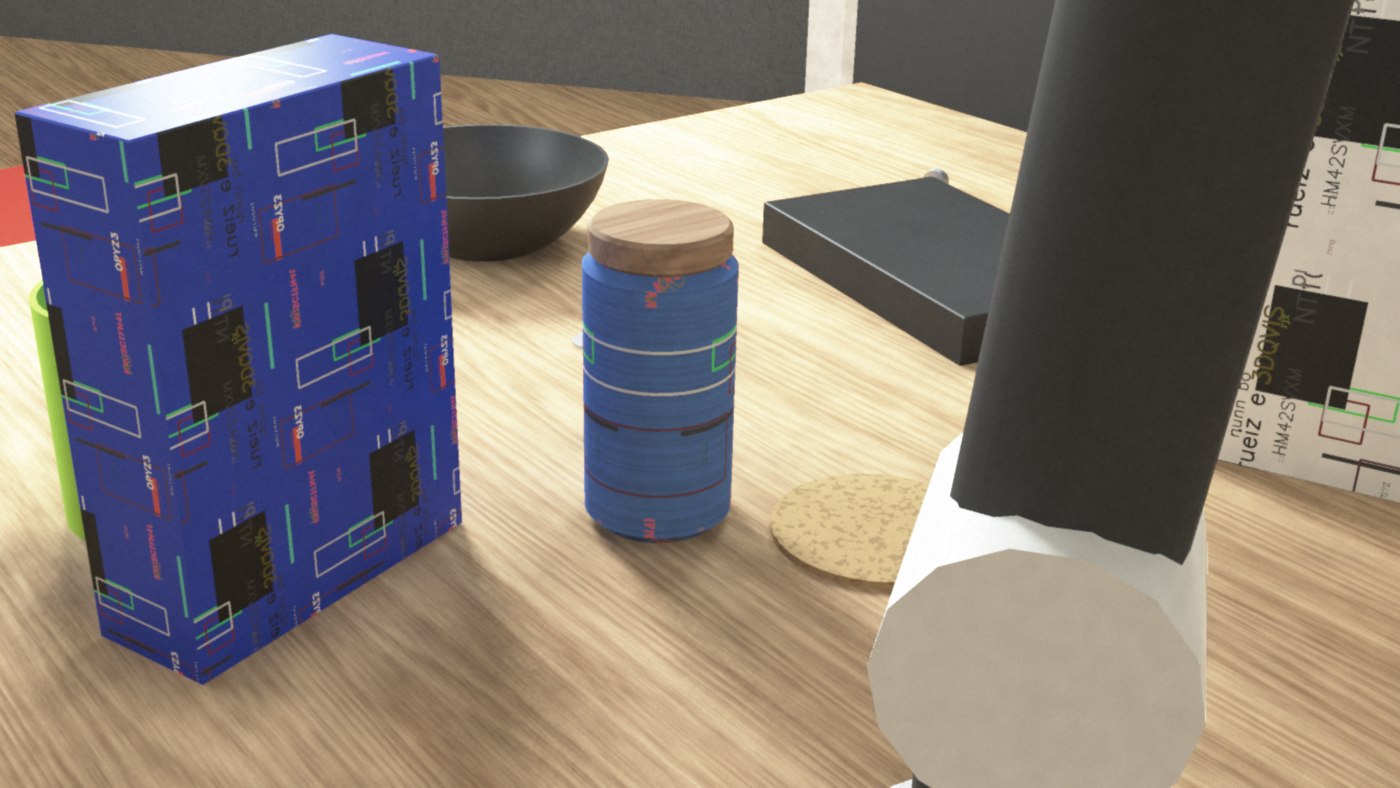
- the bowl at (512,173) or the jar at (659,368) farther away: The bowl.
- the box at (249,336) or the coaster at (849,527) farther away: The coaster.
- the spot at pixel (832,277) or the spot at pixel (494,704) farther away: The spot at pixel (832,277).
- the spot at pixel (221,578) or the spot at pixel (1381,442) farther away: The spot at pixel (1381,442).
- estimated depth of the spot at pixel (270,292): 60.8 cm.
